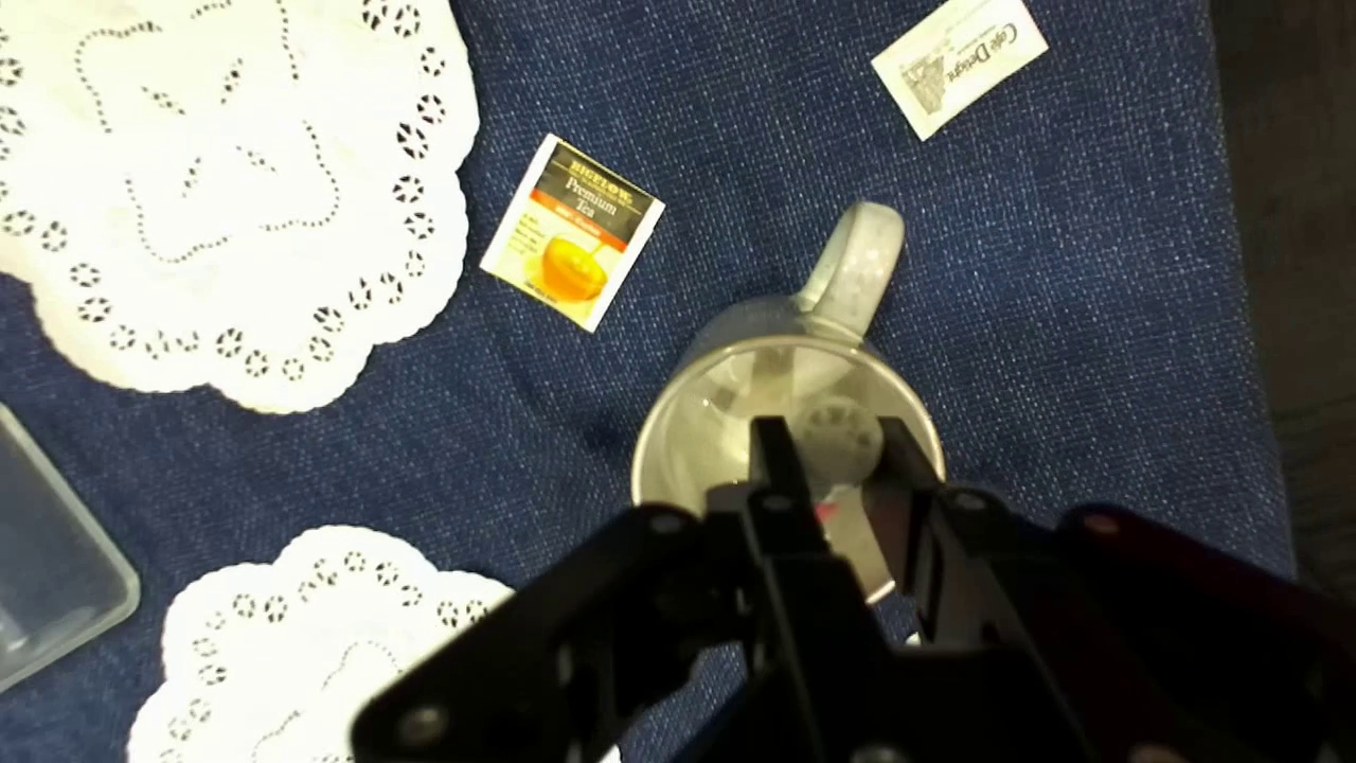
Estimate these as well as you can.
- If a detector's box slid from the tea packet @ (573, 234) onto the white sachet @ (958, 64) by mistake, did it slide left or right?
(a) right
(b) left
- (a)
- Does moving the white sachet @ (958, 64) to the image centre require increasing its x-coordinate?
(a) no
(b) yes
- (a)
